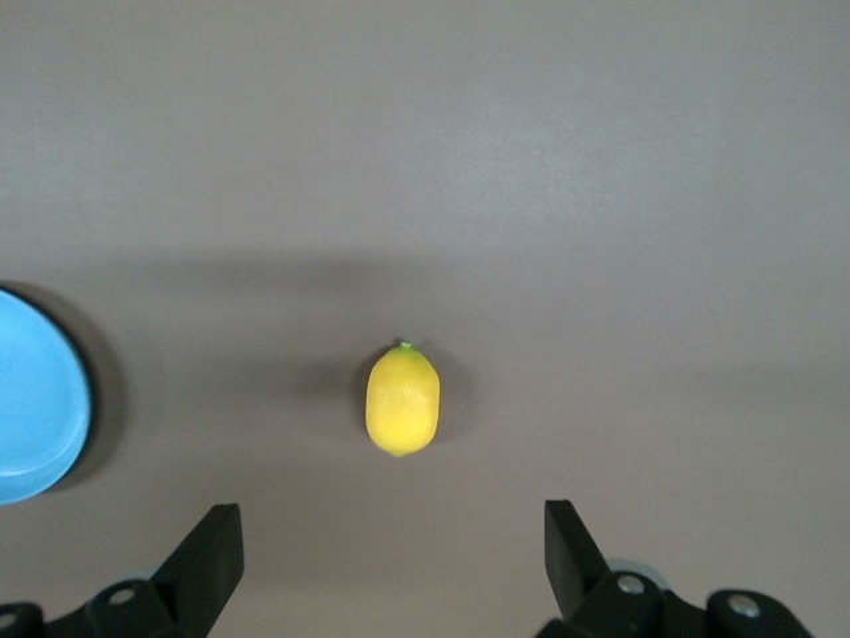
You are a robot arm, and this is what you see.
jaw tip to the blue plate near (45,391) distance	43.1 cm.
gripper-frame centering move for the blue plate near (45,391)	Left by 32.2 cm / down by 3.5 cm.
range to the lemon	39.5 cm.
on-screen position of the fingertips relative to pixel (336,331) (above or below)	Below.
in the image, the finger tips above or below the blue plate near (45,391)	Below.
